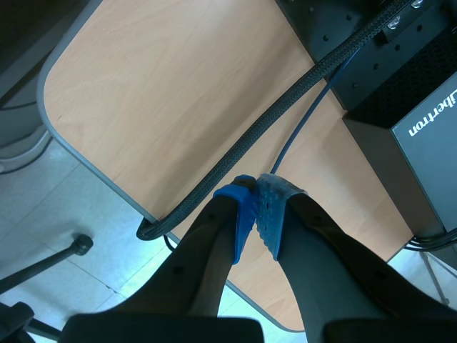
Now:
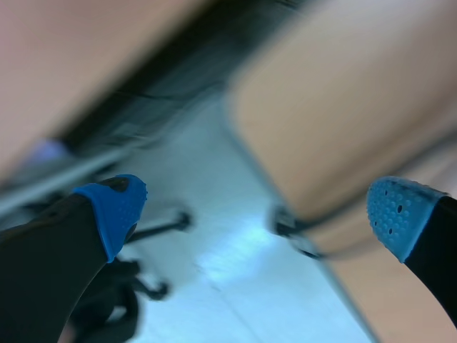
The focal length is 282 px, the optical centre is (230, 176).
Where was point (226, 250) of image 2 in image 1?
[135, 259]
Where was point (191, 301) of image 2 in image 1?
hidden
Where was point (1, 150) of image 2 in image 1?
out of view
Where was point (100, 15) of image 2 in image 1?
out of view
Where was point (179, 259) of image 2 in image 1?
[86, 285]
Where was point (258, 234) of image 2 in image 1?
hidden
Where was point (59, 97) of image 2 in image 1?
out of view
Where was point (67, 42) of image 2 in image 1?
out of view
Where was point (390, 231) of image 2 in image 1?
on the gripper
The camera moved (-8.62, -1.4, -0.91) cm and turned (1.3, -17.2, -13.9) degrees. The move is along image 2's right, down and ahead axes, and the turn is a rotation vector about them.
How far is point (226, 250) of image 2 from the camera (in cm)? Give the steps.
In image 1: (135, 259)
Lens distortion: small
With the camera's turn undone = (135, 259) rotated by (-1.3, 17.2, 13.9) degrees = (205, 247)
Disparity in x = 205 − 226 = -21 px
Pixels from centre = 205 − 230 = -25 px
Depth = (focal length × move right − pixels from centre × move ahead) / disparity = (282 × (-8.62) − (-25) × (-0.91)) / (-21) = (-2430.84 − 22.75) / (-21) = -2453.59 / (-21) = 116.8 cm
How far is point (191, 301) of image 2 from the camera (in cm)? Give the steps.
In image 1: hidden, so can't triangulate
Estimated depth ≈ 130.3 cm
